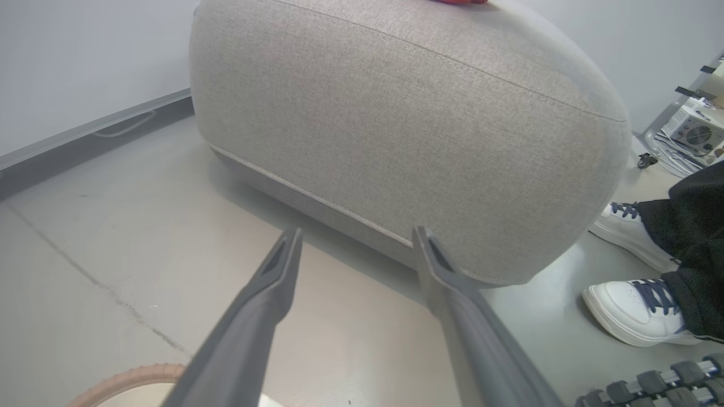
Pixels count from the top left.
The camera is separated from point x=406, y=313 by 16 inches.
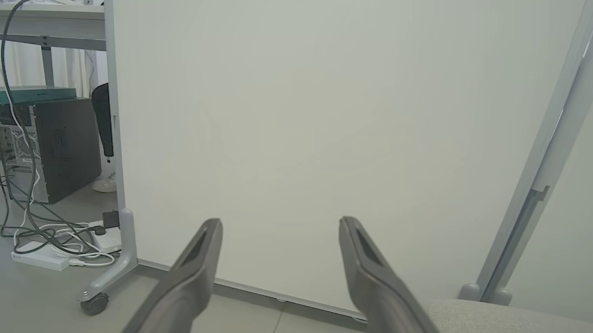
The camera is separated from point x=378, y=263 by 3 inches.
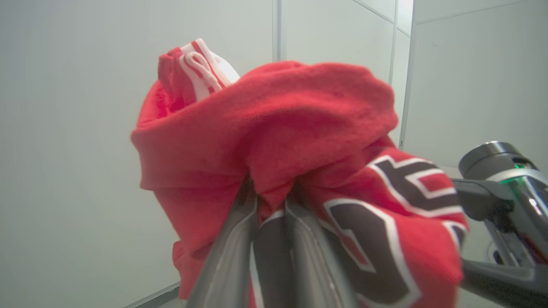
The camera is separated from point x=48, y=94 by 16 inches.
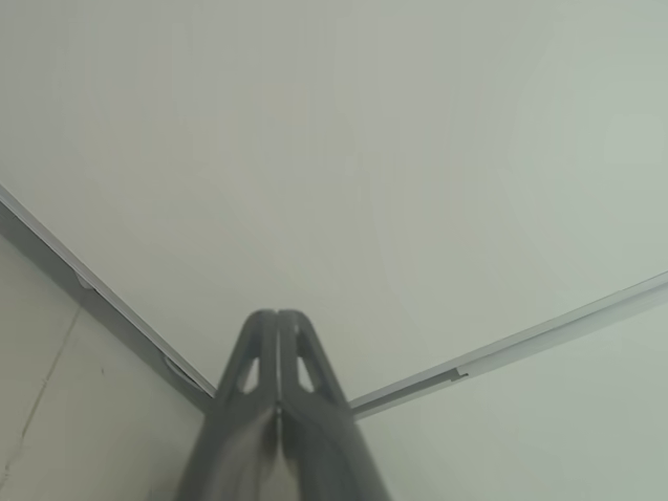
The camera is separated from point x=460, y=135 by 27 inches.
